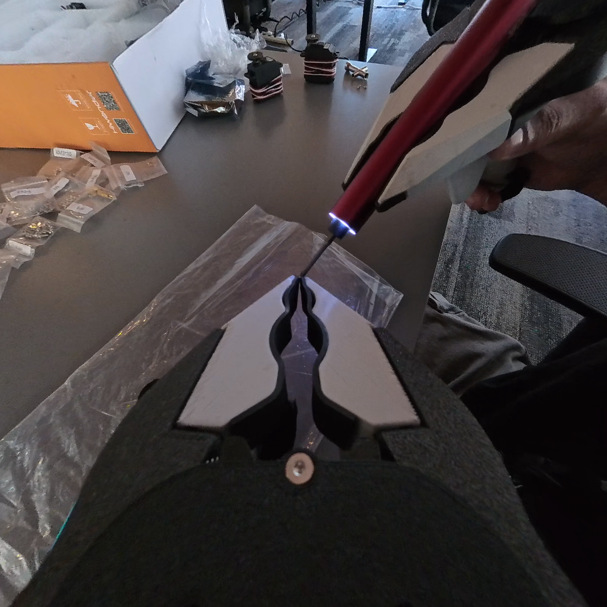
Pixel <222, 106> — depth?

0.338 m.

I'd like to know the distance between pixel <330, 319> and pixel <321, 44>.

0.445 m.

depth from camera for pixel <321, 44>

0.354 m.

